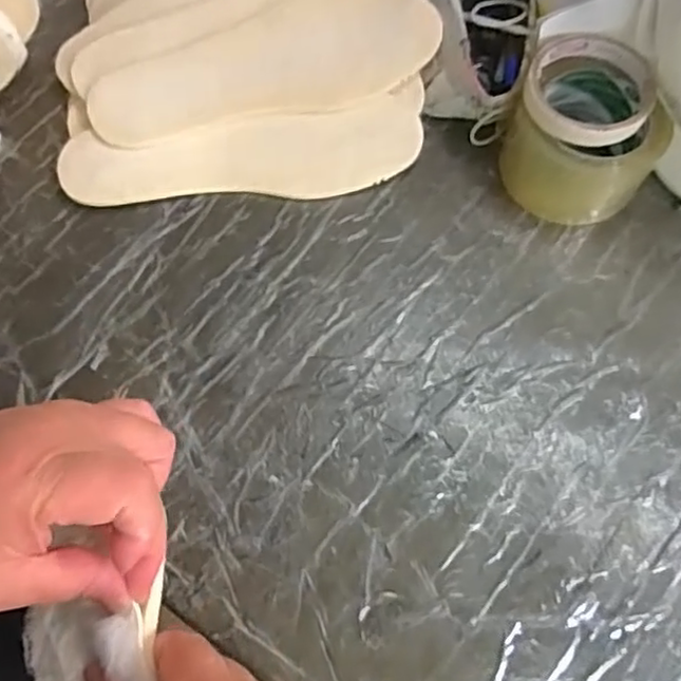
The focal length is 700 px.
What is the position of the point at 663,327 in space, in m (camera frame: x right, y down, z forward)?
(0.228, -0.008, 0.514)

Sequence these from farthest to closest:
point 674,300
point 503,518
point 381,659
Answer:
point 674,300, point 503,518, point 381,659

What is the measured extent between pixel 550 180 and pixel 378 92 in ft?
0.491

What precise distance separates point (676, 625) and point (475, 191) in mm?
330

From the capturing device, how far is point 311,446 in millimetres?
472

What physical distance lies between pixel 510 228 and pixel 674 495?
0.724 ft

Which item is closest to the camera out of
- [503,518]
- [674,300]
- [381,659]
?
[381,659]

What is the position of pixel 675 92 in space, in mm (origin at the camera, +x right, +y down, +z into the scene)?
(234, -173, 519)

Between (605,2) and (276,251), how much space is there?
11.14 inches

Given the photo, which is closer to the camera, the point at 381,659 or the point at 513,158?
the point at 381,659

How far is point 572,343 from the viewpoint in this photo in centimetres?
50.8

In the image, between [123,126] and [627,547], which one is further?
[123,126]

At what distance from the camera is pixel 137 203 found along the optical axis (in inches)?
20.87

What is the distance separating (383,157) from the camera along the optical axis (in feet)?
1.812

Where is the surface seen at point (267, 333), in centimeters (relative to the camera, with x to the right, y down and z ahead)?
(-5.4, -0.5, 50.4)

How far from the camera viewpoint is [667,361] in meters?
0.504

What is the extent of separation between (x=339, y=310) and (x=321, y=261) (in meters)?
0.042

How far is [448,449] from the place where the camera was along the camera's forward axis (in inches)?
18.68

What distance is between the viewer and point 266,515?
45.0cm

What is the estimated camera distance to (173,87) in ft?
1.810

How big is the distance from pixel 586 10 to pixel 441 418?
0.299 metres

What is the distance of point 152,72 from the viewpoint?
550mm

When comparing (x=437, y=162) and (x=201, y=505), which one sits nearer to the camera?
(x=201, y=505)
